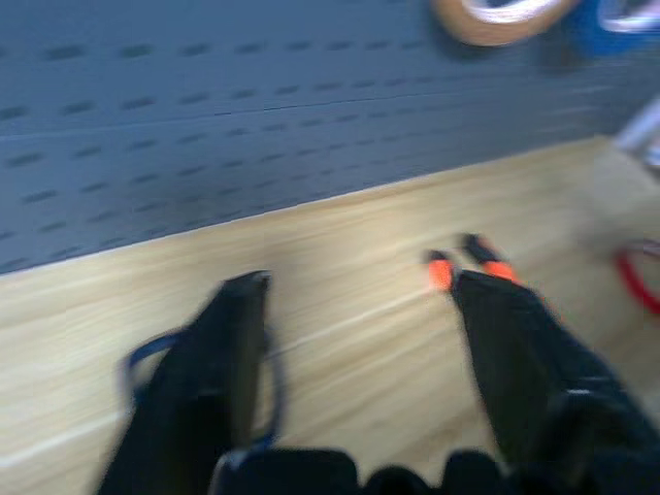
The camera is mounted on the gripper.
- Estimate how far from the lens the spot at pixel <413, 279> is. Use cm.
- 29.7 cm
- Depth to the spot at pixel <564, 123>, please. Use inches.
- 18.6 in
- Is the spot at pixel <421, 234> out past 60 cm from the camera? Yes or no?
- no
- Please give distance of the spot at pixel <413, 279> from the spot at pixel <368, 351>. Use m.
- 0.068 m
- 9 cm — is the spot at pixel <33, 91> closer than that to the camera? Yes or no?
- no
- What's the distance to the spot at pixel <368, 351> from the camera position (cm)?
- 25.8 cm
